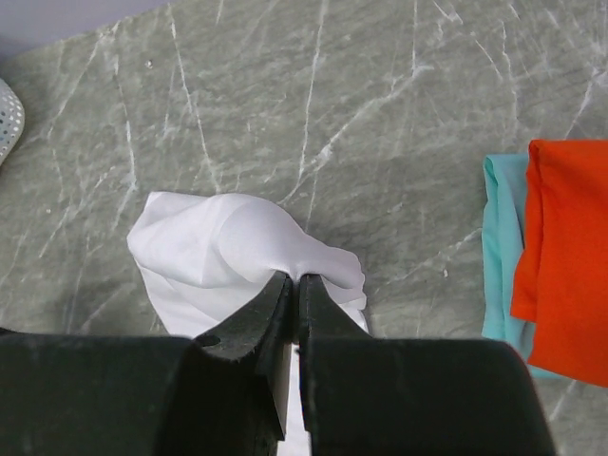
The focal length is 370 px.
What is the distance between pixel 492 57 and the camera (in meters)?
0.396

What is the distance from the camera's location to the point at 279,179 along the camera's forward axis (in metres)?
0.440

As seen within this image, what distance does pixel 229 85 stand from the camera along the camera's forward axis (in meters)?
0.479

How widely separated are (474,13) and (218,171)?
343mm

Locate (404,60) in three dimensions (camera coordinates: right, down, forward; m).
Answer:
(0.105, -0.188, 0.422)

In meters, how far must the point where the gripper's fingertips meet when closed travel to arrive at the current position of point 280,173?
0.304

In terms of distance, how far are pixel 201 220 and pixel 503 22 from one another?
14.97 inches

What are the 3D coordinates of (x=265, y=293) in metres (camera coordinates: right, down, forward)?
(-0.013, 0.019, 0.109)

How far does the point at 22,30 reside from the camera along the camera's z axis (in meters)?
0.560

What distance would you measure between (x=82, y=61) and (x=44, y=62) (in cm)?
7.6

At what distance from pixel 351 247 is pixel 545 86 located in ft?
0.846

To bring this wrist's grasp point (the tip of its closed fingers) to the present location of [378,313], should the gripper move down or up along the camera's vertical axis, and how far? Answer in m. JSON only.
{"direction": "down", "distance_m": 0.072}

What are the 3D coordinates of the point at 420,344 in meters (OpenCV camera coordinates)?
(0.010, 0.011, 0.034)

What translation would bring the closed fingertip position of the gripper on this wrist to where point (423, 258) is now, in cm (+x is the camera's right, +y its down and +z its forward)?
(12.0, 1.5, 23.5)

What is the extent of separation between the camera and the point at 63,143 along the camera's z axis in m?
0.540

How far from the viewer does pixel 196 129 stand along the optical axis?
0.481 m

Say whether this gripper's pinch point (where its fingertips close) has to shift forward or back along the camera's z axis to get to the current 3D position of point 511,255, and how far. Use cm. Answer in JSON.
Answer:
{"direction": "forward", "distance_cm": 19.0}

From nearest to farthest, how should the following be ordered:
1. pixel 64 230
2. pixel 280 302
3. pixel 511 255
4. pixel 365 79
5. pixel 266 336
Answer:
pixel 266 336, pixel 280 302, pixel 511 255, pixel 365 79, pixel 64 230

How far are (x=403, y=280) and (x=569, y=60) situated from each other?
0.281m

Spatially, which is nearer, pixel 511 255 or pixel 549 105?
pixel 511 255

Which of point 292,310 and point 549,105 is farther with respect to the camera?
point 549,105

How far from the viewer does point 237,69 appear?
478 mm

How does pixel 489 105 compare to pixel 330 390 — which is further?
pixel 489 105

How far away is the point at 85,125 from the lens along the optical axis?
0.533 metres

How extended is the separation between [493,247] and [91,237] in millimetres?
492

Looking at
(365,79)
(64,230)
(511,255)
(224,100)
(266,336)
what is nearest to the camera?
(266,336)

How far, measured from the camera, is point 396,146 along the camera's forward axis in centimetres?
40.9
